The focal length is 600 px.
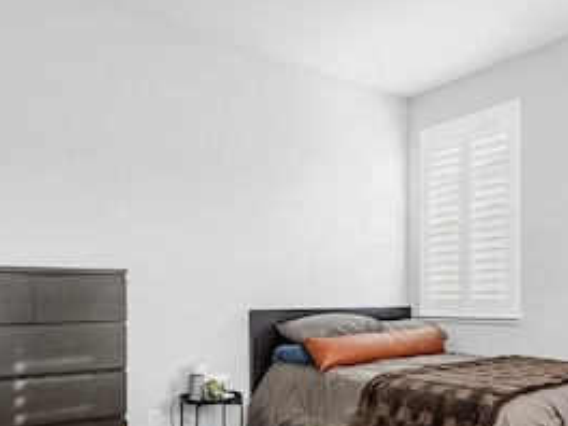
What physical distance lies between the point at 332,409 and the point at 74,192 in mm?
1878

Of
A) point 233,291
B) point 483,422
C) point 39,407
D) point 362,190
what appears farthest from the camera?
point 362,190

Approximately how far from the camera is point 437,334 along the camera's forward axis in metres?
4.25

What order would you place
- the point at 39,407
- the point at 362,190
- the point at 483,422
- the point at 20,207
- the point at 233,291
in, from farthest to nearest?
the point at 362,190
the point at 233,291
the point at 20,207
the point at 39,407
the point at 483,422

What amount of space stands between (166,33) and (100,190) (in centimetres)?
109

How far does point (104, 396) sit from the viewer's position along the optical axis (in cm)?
298

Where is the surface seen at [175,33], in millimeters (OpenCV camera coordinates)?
(-649, -1078, 4013)

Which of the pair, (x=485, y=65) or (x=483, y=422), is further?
(x=485, y=65)

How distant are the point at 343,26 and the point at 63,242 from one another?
210 centimetres

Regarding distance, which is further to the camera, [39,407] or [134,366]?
[134,366]

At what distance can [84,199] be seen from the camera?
3.55 meters

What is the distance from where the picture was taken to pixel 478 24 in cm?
379

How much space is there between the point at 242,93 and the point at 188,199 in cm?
84

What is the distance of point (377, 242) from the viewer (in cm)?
481

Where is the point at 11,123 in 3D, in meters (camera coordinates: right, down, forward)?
(-1.40, -0.44, 3.40)

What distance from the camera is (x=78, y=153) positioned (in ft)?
11.7

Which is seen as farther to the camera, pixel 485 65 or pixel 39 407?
pixel 485 65

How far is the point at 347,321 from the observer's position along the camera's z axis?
4065 millimetres

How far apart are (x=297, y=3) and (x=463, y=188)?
5.95 ft

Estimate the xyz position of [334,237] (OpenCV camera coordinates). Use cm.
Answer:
(40, 21, 456)

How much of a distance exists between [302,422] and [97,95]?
222 cm

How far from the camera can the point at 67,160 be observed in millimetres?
3528

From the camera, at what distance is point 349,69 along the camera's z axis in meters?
4.59
